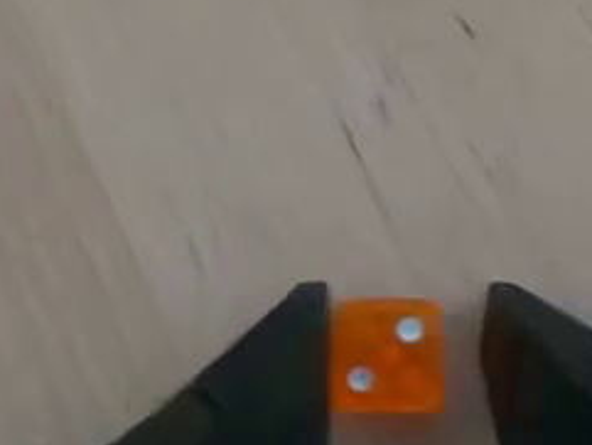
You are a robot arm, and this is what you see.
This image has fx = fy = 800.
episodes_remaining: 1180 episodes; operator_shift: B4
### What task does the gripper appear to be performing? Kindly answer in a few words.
Grasping or releasing a die

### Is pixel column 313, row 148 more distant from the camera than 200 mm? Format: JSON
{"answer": false}

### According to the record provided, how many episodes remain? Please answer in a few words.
1180 episodes

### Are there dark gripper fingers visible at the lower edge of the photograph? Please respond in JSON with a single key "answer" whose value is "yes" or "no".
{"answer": "yes"}

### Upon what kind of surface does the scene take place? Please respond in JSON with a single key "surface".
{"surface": "light wood-grain surface"}

